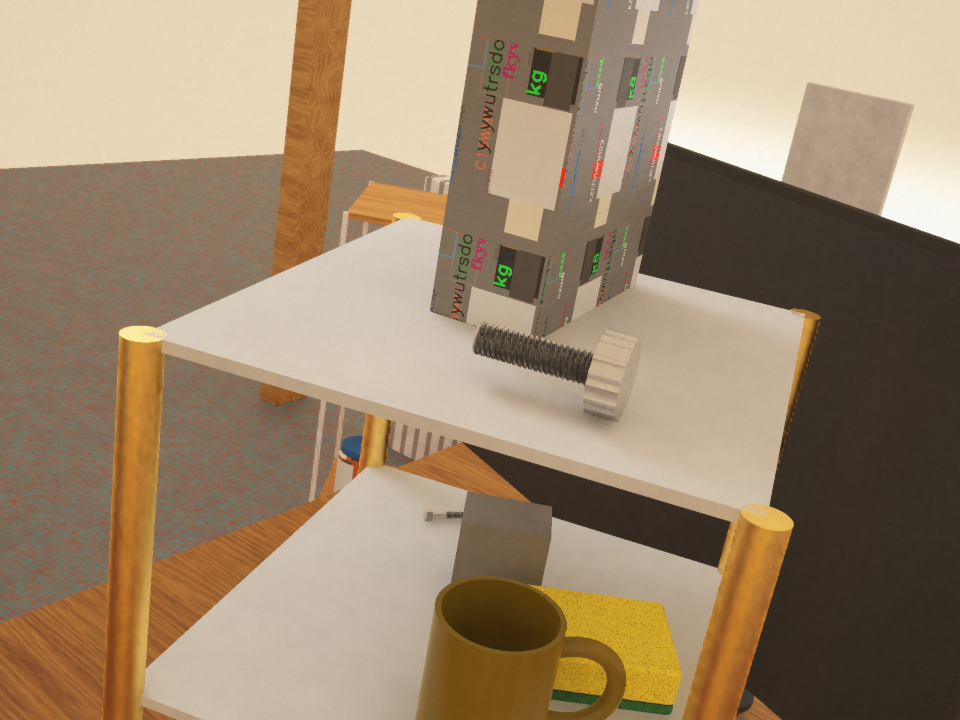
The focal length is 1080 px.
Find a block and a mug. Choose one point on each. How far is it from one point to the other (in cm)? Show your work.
Block: pixel (503, 539), depth ≈ 65.2 cm
Mug: pixel (500, 675), depth ≈ 49.9 cm
Offset across the image ≈ 3.8 cm
Depth offset = 65.2 - 49.9 = 15.3 cm
Distance = √(offset across the image² + depth offset²) = √(3.8² + 15.3²) = 15.8 cm
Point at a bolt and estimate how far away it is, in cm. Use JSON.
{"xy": [440, 515], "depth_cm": 75.5}
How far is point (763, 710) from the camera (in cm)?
94.4
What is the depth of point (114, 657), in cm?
52.9
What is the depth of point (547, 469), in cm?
104.7
